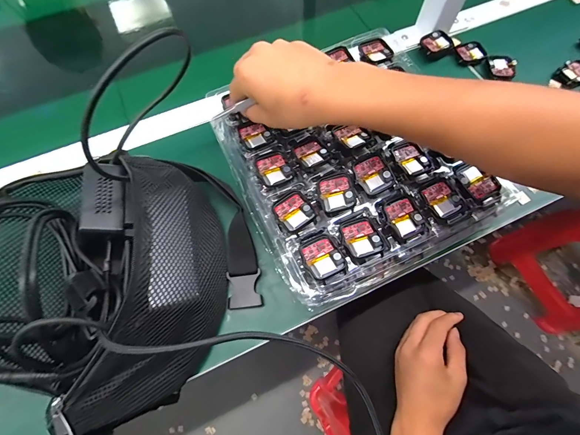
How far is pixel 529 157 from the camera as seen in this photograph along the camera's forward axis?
233mm

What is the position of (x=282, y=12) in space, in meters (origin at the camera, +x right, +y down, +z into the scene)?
(-0.020, -0.543, 0.774)

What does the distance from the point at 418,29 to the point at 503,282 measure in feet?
3.24

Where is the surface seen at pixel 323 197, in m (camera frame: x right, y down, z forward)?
(0.036, -0.021, 0.315)

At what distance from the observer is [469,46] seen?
1.496ft

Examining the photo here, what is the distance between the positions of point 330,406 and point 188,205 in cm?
65.5

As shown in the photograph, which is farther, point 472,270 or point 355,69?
point 472,270

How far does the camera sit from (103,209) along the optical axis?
0.28m

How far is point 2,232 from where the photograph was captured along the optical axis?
290 millimetres

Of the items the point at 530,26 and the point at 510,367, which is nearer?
the point at 510,367

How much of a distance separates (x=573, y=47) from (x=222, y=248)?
2.069 feet

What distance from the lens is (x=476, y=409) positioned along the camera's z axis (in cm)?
36.9

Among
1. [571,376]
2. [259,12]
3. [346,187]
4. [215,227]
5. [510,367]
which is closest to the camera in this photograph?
[346,187]

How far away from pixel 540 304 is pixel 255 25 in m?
1.27

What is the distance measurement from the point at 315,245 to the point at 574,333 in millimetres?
1204

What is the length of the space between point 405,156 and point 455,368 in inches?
10.41

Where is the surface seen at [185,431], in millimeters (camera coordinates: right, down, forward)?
(-311, 636, 869)

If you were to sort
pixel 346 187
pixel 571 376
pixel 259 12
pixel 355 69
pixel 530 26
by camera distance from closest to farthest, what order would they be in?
pixel 355 69 < pixel 346 187 < pixel 530 26 < pixel 259 12 < pixel 571 376

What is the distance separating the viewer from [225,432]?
86.9 centimetres

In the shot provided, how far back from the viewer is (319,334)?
38.86 inches

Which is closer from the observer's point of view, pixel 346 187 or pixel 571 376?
pixel 346 187

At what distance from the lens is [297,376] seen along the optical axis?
1.00 m

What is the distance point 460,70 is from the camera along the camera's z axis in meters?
0.45
